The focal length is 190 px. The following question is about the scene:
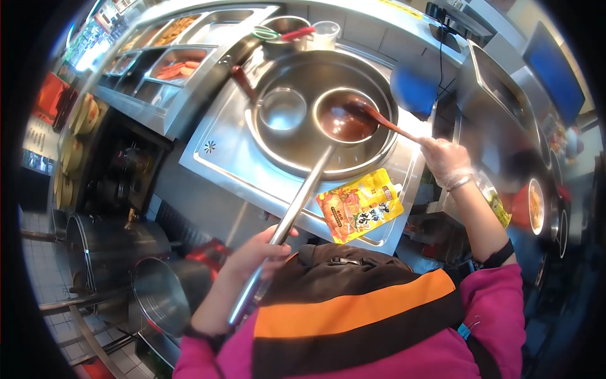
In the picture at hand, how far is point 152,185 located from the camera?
3.682ft

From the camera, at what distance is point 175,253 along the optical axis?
3.377 feet

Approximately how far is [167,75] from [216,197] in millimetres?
824

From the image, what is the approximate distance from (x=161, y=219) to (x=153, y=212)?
9.6cm

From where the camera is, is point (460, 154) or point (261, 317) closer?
point (261, 317)

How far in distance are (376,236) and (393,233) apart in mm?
46

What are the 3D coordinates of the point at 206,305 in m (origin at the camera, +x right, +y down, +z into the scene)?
(-0.188, 0.183, 0.260)

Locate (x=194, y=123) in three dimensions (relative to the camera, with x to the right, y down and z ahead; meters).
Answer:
(-0.395, -0.252, 0.510)

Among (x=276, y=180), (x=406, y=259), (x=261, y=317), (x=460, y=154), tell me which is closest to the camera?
(x=261, y=317)

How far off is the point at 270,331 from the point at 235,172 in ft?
1.322

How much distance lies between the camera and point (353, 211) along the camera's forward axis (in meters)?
0.457

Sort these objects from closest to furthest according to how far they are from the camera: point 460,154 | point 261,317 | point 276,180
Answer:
1. point 261,317
2. point 460,154
3. point 276,180

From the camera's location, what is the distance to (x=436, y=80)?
0.499 m

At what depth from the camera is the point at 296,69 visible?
446 millimetres

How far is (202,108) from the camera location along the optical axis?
20.96 inches

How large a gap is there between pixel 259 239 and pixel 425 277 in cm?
25.4

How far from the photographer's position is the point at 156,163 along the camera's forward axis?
42.19 inches

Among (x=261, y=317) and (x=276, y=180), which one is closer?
(x=261, y=317)

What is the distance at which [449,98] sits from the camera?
53.6 centimetres

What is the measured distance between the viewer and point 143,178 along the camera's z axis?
1.024 m

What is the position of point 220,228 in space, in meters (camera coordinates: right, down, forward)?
(-0.642, 0.195, 1.209)

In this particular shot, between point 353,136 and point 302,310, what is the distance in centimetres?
44.3
